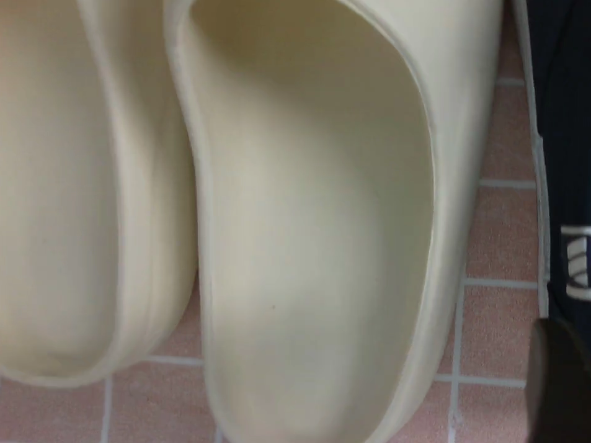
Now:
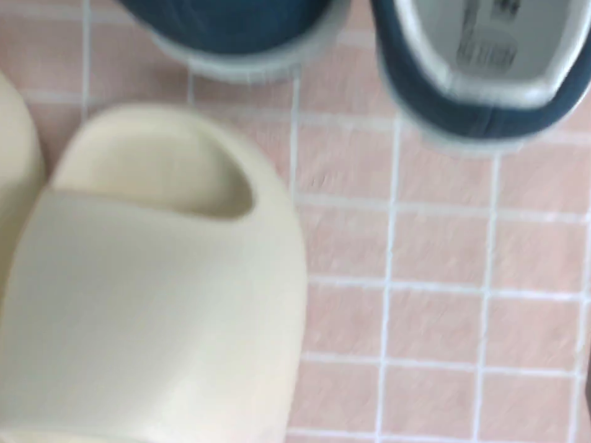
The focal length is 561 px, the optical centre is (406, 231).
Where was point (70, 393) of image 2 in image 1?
out of view
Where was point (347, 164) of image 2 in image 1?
out of view
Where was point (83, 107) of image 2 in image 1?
out of view
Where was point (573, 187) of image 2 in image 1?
out of view
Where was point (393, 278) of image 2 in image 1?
out of view
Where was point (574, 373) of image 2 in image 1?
out of view
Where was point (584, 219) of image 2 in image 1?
out of view
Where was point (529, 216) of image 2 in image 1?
out of view
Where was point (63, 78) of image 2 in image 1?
out of view
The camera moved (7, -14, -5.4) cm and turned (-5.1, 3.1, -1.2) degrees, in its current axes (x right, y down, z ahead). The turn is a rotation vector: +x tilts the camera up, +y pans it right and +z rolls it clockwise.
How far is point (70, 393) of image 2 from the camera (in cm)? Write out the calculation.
Same point in image 1: out of view, so can't triangulate
Depth ≈ 19.0 cm
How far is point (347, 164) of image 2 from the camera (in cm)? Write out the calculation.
Same point in image 1: out of view, so can't triangulate
Depth ≈ 26.7 cm
